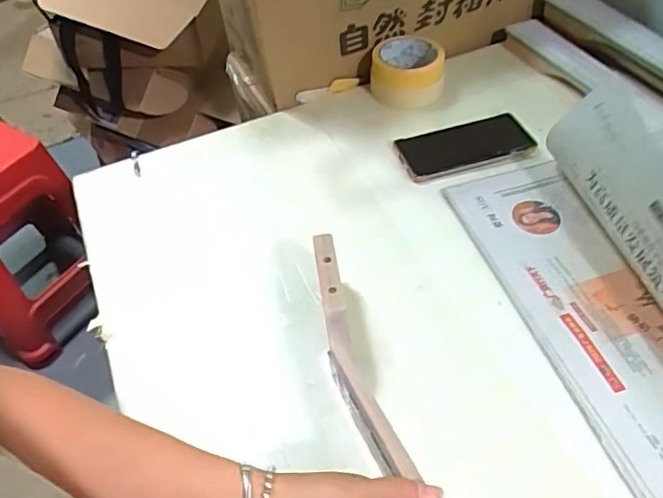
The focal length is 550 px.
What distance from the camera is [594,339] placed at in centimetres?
50.3

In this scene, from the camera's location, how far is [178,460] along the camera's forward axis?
341 mm

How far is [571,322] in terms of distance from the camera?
516mm

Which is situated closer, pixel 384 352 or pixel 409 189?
pixel 384 352

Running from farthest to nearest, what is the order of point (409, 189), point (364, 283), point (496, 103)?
point (496, 103) > point (409, 189) > point (364, 283)

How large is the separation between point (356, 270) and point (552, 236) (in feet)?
0.694

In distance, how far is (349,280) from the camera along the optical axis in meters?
0.571

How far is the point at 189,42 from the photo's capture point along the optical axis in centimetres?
97.7

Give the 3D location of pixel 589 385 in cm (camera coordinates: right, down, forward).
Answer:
(22.2, 11.7, 47.6)

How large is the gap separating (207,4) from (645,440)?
88.6 cm

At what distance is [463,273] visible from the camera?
1.829ft

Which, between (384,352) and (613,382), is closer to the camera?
(613,382)

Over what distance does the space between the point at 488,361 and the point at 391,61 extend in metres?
0.465

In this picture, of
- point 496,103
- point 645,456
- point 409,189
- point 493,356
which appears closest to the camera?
point 645,456

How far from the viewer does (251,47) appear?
83.6 cm

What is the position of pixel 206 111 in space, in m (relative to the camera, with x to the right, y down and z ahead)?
(-0.232, -0.256, 1.029)

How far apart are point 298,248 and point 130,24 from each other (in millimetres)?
756

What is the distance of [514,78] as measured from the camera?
0.739 m

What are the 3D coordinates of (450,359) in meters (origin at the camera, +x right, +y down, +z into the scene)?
(0.112, 0.104, 0.521)

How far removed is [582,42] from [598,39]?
0.90 inches

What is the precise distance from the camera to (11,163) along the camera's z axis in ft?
4.114

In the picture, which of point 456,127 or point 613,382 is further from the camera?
point 456,127

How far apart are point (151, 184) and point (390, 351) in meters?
0.396
